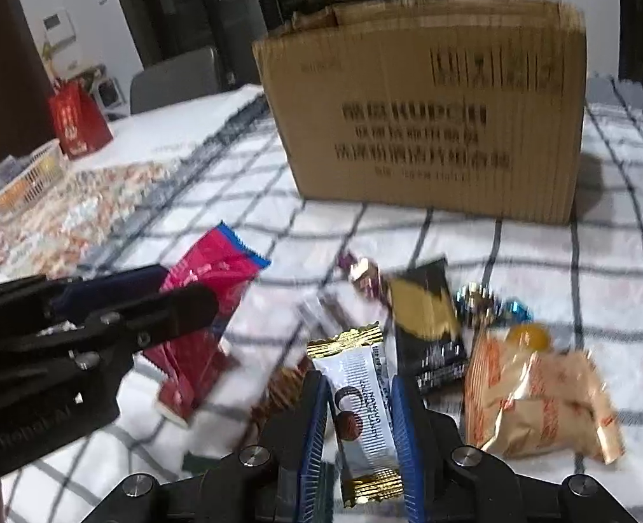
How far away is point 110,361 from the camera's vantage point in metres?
0.10

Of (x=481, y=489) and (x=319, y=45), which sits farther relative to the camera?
(x=319, y=45)

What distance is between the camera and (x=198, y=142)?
0.59 metres

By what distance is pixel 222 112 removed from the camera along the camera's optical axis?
2.268ft

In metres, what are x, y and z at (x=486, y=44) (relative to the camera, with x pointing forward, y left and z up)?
(0.188, -0.092, 0.127)

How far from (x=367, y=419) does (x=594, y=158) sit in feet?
1.15

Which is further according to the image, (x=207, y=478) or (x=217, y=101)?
(x=217, y=101)

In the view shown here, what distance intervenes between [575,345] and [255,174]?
364 mm

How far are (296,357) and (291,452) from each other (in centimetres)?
15.4

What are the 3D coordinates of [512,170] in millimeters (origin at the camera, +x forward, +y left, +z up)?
(239, -129, 63)

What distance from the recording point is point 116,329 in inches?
4.22

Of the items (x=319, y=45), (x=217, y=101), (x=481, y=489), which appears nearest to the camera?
(x=481, y=489)

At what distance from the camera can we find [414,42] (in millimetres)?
208

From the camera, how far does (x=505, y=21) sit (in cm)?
17.4

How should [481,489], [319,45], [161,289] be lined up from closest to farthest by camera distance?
[481,489], [161,289], [319,45]

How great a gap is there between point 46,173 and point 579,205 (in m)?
0.98

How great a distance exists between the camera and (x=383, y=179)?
0.30 meters

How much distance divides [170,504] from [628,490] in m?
0.19

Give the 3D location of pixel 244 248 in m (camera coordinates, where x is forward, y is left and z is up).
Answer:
(0.173, 0.034, 0.006)

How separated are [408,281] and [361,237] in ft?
0.26

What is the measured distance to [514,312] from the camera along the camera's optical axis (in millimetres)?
197

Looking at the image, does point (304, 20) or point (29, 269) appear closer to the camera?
point (304, 20)

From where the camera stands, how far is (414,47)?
0.21m
